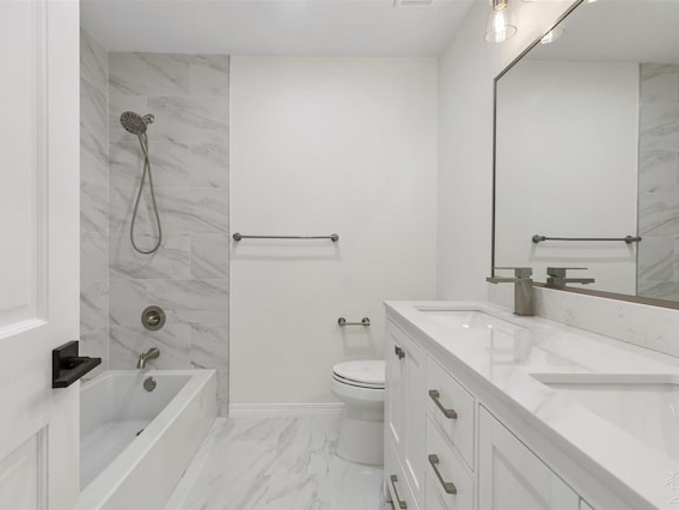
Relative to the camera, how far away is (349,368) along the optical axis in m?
2.16

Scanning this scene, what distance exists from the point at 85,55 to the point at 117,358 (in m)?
1.83

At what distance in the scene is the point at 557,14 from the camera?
4.39 feet

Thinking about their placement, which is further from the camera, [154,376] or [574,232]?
[154,376]

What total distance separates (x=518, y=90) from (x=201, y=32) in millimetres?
1791

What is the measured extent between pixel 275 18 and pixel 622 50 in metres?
1.71

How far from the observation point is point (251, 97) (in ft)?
8.43

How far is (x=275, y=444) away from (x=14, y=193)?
1.98 metres

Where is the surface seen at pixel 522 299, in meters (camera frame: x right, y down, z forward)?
(0.67, 0.16, 1.42)

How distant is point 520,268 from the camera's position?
1.44 meters

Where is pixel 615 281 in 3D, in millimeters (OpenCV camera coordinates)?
(790, 77, 1105)

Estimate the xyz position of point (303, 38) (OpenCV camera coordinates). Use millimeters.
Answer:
(-214, -1282, 2345)

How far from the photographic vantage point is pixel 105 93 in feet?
8.26

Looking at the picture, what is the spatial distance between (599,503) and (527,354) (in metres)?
0.47

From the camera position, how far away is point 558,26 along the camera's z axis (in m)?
1.33

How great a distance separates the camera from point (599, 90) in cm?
116

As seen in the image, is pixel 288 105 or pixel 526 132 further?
pixel 288 105

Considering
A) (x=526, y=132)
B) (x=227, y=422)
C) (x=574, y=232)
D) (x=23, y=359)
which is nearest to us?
(x=23, y=359)

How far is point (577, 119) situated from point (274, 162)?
5.89ft

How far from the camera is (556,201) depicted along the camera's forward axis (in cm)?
134

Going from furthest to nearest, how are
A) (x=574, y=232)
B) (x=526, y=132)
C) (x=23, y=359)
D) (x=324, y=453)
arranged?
(x=324, y=453) → (x=526, y=132) → (x=574, y=232) → (x=23, y=359)

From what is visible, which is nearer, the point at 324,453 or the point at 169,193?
the point at 324,453

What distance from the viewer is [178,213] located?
2.57 m
